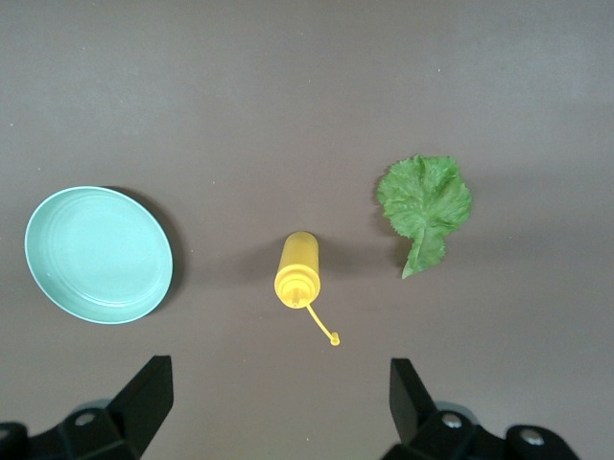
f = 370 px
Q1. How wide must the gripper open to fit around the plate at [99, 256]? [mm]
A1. Roughly 198 millimeters.

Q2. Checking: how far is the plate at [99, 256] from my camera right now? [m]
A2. Roughly 0.517 meters.

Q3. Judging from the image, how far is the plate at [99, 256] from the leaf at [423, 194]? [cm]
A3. Roughly 45.2 centimeters.

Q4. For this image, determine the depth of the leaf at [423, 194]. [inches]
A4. Roughly 19.0 inches.

